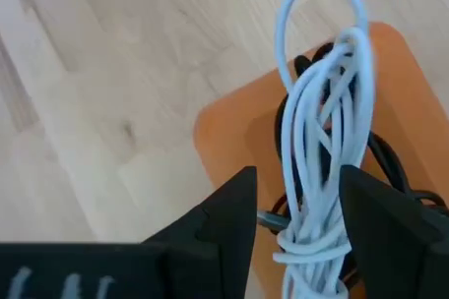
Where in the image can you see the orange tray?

(244, 122)

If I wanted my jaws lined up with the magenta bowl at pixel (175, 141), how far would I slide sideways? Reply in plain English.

No magenta bowl in view, so I can't say.

